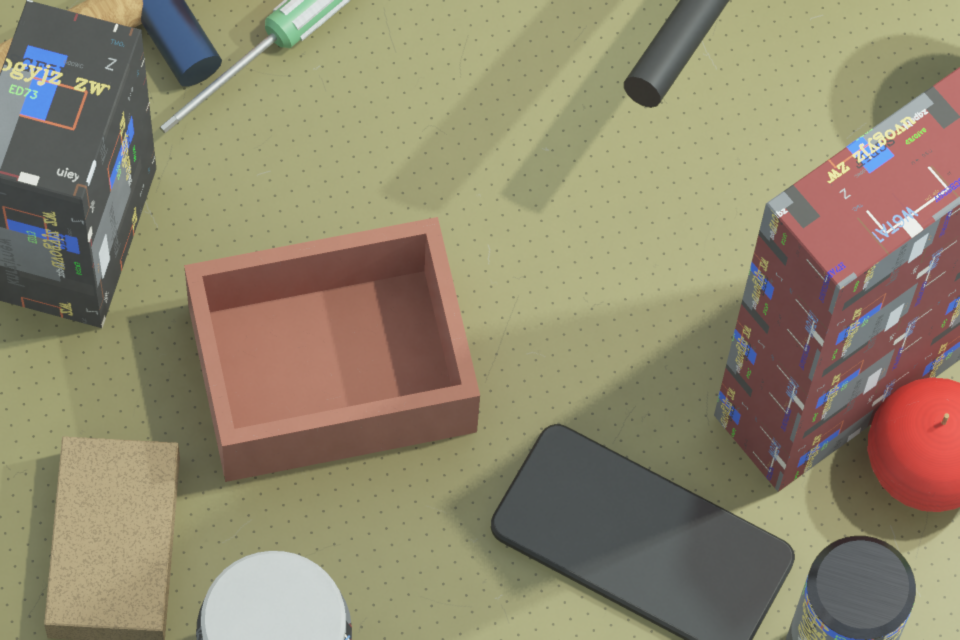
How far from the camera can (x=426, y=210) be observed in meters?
2.079

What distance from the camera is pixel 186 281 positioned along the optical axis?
6.609 ft

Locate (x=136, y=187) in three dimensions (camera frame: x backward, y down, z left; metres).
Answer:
(-2.035, -0.070, 0.182)

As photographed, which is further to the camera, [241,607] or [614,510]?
[614,510]

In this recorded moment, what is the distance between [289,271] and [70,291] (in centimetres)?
11.5

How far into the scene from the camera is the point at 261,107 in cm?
209.9

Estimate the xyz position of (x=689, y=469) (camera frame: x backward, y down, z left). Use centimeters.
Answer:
(-202.7, 7.9, -11.0)

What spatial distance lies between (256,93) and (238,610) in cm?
34.6

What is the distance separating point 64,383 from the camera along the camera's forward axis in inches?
80.08

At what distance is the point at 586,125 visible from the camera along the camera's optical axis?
210.1cm

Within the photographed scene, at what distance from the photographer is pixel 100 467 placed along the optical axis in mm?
1991

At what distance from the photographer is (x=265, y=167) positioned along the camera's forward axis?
2.085 m

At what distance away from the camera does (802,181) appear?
178.8 cm

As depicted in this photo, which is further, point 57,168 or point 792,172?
point 792,172

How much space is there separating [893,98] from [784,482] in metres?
0.239

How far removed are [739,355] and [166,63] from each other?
1.241 ft

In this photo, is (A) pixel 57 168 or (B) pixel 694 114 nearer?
(A) pixel 57 168

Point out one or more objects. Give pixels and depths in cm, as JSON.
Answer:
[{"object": "bin", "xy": [332, 349], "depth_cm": 204.3}]
